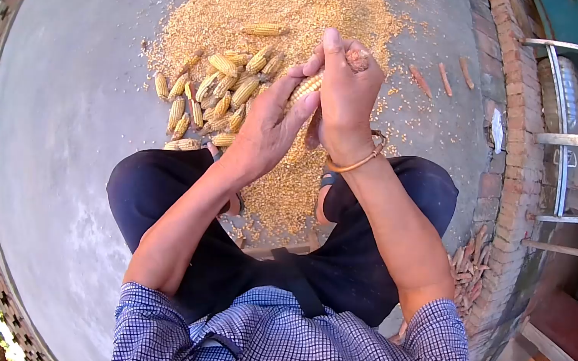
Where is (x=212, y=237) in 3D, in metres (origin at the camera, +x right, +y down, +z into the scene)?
(-0.143, 0.104, 0.412)

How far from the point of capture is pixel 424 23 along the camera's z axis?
0.651 metres

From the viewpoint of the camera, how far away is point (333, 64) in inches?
7.82

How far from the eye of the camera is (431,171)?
0.288 metres

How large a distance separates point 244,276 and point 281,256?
8.4cm

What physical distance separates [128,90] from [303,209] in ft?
2.554

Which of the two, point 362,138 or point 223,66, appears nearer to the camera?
point 362,138

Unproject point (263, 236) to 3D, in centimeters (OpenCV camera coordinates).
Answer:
(-8.7, 18.6, 77.6)

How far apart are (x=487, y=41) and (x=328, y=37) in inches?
43.57

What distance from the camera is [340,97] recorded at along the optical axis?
198mm

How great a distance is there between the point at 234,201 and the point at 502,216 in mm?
1157

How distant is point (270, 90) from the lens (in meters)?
0.225

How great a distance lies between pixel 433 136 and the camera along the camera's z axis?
2.414ft

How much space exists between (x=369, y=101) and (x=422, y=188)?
14.8 centimetres

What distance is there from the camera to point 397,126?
730 millimetres

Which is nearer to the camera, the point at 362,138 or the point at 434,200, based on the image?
the point at 362,138

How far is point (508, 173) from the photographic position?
0.724 m

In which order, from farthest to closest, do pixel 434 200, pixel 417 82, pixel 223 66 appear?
pixel 417 82, pixel 223 66, pixel 434 200

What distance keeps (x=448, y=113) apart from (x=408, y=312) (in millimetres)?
772

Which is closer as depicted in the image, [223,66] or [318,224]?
[223,66]

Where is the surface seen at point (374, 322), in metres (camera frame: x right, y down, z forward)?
(0.157, 0.267, 0.365)

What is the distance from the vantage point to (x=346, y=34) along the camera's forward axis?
25.13 inches

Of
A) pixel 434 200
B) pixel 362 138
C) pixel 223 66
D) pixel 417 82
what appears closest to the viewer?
pixel 362 138
